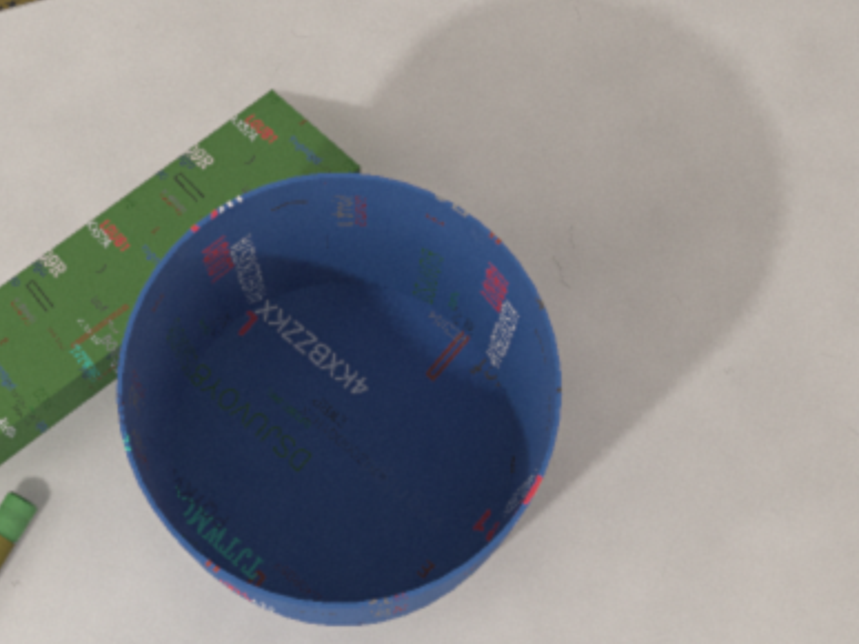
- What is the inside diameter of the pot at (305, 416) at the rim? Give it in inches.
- 4.6 inches.
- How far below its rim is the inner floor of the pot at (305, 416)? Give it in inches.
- 3.8 inches.
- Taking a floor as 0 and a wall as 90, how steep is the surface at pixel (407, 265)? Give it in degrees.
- 87°.
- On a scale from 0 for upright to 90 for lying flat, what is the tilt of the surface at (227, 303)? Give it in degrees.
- 3°.
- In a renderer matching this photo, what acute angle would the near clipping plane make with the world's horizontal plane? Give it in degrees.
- 15°.
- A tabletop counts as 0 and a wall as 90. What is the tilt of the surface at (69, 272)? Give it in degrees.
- 32°.
